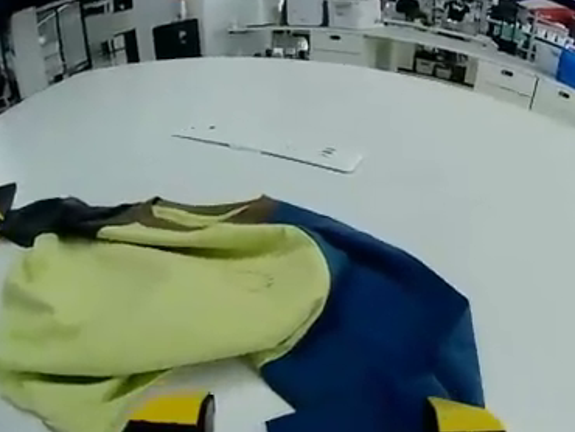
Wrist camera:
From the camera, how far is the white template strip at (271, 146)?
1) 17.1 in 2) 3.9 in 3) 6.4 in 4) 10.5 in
1)
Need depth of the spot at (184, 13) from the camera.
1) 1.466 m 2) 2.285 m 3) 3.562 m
2)
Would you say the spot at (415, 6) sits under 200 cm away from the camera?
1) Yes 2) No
2)
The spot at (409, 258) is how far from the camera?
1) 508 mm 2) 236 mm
2)
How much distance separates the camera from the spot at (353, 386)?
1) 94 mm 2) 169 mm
2)
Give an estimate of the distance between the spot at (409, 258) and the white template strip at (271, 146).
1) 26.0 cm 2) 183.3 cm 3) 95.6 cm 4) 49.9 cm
1)
